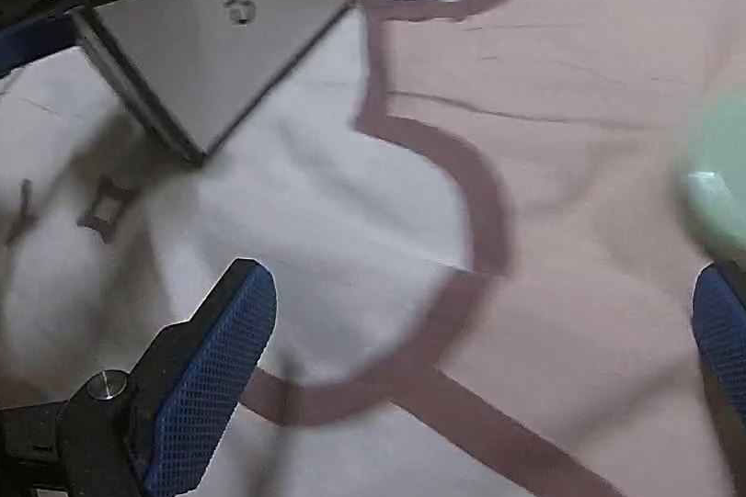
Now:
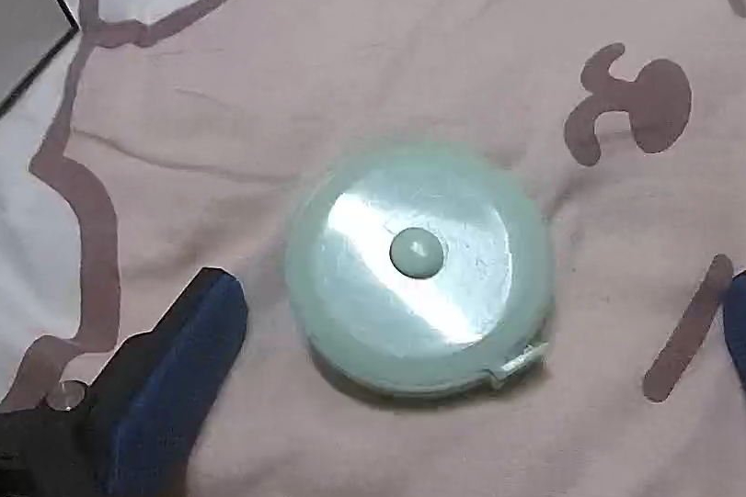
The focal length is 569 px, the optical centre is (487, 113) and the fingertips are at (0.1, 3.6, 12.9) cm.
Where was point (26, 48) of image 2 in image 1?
[305, 20]
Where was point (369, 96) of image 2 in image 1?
[707, 63]
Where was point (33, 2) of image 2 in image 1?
out of view
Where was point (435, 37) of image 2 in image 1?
[743, 18]
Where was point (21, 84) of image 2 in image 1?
[298, 55]
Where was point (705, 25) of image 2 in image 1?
out of view
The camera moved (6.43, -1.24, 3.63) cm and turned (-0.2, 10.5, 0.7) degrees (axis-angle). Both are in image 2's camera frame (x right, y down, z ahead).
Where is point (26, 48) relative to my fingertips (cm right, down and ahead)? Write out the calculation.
Same point in image 1: (305, 20)
Lens distortion: too large to triangulate
Depth ≈ 15.7 cm
Right of the camera ≈ -17.0 cm
Down from the camera ≈ -2.4 cm
Offset = (right, down, depth) − fingertips = (-17.0, -2.4, 15.7) − (0.1, 3.6, 12.9) = (-17.1, -6.0, 2.8) cm
Between the fingers? no
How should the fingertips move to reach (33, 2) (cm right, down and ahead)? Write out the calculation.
Same point in image 1: out of view, so can't triangulate
Depth ≈ 15.6 cm
Right of the camera ≈ -16.6 cm
Down from the camera ≈ -4.1 cm
Offset = (right, down, depth) − fingertips = (-16.6, -4.1, 15.6) − (0.1, 3.6, 12.9) = (-16.7, -7.7, 2.7) cm
Between the fingers? no
